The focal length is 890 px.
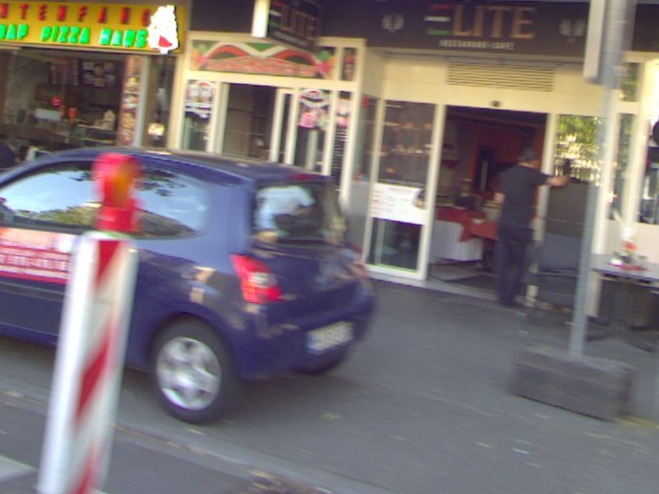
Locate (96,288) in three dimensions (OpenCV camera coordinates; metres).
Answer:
(-1.41, 0.24, 5.47)

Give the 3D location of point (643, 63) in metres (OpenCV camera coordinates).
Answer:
(3.41, -1.92, 9.45)

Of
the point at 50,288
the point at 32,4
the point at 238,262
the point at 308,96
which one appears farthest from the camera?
the point at 32,4

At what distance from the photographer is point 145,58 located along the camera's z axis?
1297 centimetres

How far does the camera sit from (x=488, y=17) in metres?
10.2

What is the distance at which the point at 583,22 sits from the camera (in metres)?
9.71

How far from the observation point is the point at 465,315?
9373mm

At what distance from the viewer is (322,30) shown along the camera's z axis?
37.2 feet

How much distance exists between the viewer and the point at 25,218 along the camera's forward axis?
6.06m

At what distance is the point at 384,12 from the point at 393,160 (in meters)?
1.89

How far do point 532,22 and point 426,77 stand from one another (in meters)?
1.83

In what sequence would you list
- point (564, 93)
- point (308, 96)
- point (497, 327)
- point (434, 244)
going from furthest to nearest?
1. point (434, 244)
2. point (308, 96)
3. point (564, 93)
4. point (497, 327)

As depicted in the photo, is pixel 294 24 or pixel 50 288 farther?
pixel 294 24

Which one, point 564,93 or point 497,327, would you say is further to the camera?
point 564,93

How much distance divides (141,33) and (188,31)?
2.55ft

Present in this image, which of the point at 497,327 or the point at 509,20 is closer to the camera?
the point at 497,327

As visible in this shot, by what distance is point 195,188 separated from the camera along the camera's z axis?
5.40 meters

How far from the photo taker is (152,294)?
205 inches

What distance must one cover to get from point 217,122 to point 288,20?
222cm

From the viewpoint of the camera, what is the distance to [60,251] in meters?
5.57

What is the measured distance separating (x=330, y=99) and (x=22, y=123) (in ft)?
35.2

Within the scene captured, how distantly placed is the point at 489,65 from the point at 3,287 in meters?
7.04

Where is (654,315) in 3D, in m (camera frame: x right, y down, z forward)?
(3.49, 0.70, 9.50)
